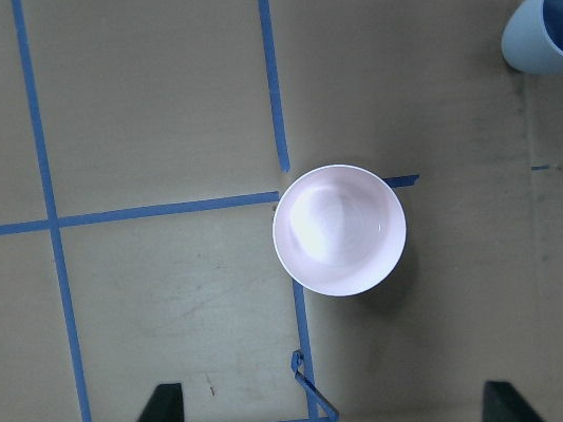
From this vantage point, how far off is point (160, 172) in mm? No need to be exact.

488 millimeters

Please estimate how far point (57, 230) lies from point (367, 233). (in mm) No need to be exact.

311 millimeters

How far away from the viewer does point (367, 233) sit in mm? No need to be exact.

471 millimeters

depth from camera for point (126, 152)
(in mm) No need to be exact.

489 millimeters

Give an estimate of the distance between point (126, 152) and point (371, 381). (in mm) No need to be exact.

337 millimeters

Let me know the depth of point (172, 302). (in mm) No need to be exact.

502 millimeters

What's the camera's distance to point (57, 230) in mm? No need to be exact.

503 millimeters

